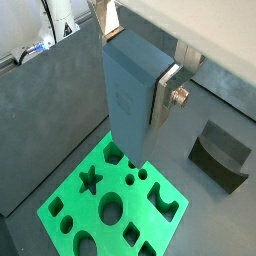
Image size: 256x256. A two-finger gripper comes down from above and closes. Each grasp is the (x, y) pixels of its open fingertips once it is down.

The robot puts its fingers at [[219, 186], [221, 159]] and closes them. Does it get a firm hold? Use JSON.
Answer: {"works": true}

